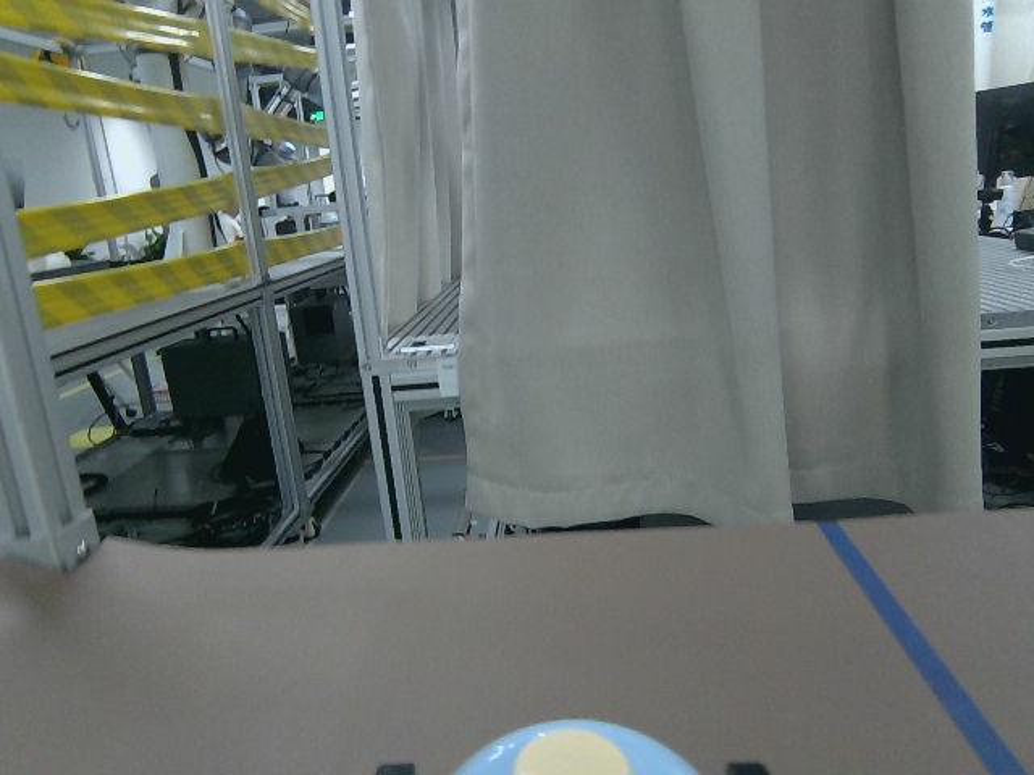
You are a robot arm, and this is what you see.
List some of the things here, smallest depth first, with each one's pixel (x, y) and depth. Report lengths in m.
- beige curtain: [719, 257], 0.829 m
- beige curtain: [406, 49], 1.211 m
- yellow striped tape: [21, 81], 1.272 m
- yellow striped tape: [55, 228], 1.333 m
- yellow striped tape: [76, 299], 1.382 m

